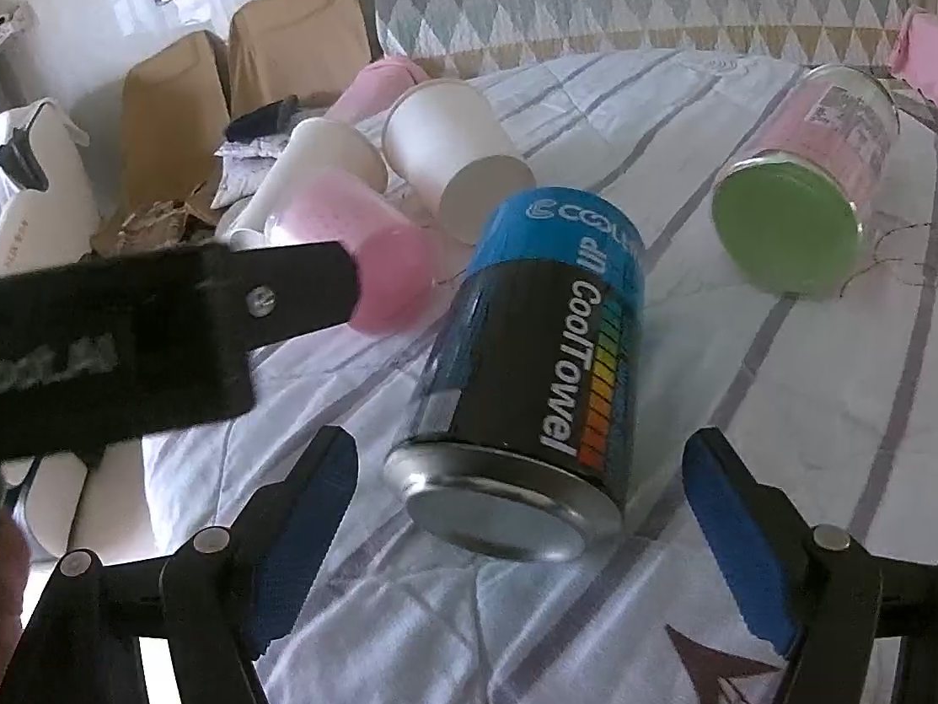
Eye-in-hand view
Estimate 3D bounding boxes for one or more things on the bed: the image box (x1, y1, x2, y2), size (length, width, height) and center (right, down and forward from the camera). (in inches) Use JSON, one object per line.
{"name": "black and blue can", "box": [385, 187, 643, 561], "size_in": [4.2, 2.1, 2.2], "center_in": [1.0, 0.3, 6.0]}

